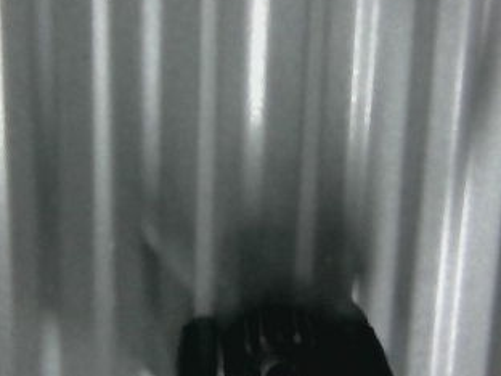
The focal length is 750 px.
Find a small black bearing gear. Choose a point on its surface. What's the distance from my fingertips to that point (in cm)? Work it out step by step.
Where the fingertips would meet: pixel (276, 373), depth ≈ 16.0 cm
Small black bearing gear: pixel (276, 344), depth ≈ 14.1 cm
Ahead = object depth − fingertip depth = 14.1 − 16.0 = -1.9 cm
Right of the fingertips ≈ -0.1 cm
Down from the fingertips ≈ -1.2 cm
Straight-line distance = √(ahead² + right² + down²) = √((-1.9)² + (-0.1)² + (-1.2)²) = 2.2 cm
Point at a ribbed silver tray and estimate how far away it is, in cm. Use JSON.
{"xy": [116, 32], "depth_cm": 14.0}
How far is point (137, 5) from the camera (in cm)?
13.9
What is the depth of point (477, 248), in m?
0.148
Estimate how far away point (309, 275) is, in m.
0.149
